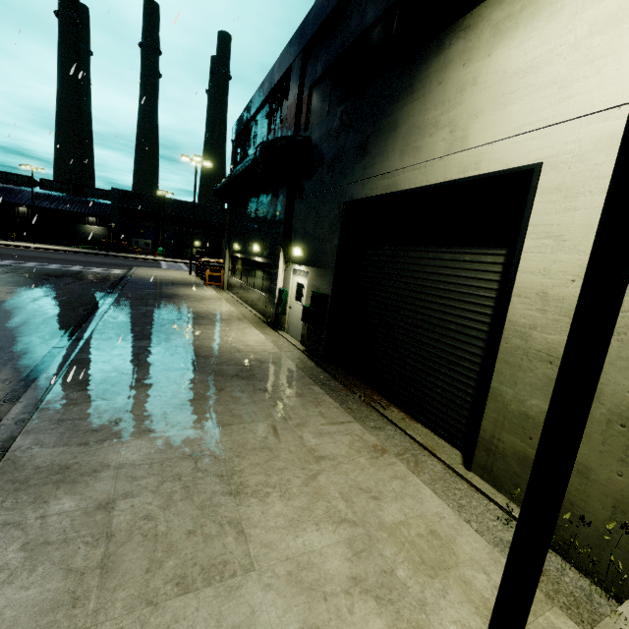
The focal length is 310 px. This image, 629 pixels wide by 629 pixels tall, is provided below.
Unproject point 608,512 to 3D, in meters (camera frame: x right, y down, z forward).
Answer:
(3.05, 2.06, 3.26)

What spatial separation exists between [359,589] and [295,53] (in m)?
14.8

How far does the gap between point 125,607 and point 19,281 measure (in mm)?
20382

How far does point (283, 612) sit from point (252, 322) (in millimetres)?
11314

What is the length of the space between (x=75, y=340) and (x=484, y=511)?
375 inches

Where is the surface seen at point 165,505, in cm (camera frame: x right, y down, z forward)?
(-164, 211, 346)

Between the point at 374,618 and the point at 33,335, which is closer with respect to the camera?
the point at 374,618

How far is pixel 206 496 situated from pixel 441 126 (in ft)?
22.5

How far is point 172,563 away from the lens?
9.36 feet

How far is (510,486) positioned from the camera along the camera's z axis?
14.3ft

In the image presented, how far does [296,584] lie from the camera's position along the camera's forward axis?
9.22 ft

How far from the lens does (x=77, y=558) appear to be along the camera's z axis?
110 inches

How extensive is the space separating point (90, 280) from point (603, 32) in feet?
78.6

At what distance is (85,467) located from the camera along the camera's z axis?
388 cm

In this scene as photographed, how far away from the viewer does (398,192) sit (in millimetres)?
6574

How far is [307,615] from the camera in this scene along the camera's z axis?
2574mm

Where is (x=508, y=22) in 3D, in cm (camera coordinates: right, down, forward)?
(285, -429, 462)

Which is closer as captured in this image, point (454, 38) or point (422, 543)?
point (422, 543)

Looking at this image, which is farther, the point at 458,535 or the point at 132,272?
the point at 132,272

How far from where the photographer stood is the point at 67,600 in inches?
97.3

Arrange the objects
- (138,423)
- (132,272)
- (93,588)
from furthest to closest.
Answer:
1. (132,272)
2. (138,423)
3. (93,588)

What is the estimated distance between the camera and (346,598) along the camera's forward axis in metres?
2.75

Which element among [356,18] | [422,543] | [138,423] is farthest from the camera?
[356,18]
